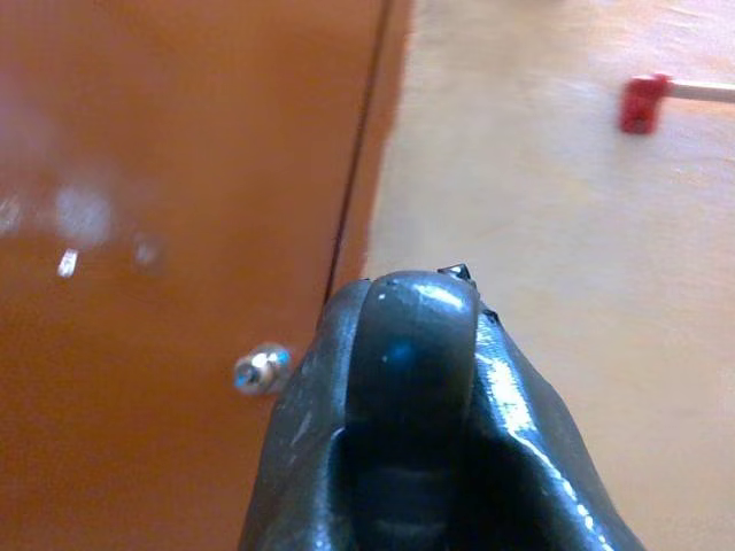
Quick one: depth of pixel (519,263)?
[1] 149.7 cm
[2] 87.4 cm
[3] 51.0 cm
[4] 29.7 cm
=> 3
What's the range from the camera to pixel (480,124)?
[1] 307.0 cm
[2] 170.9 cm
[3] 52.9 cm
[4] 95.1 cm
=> 3
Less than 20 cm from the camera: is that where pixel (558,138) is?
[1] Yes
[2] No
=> 2
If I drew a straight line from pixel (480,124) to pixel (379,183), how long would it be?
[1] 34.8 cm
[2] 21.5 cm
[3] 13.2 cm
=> 3
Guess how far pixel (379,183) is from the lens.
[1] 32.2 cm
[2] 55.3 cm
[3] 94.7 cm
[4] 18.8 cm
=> 2
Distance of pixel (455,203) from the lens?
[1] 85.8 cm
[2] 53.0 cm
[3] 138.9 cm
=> 2
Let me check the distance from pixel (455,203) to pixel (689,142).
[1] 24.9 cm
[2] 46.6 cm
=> 1
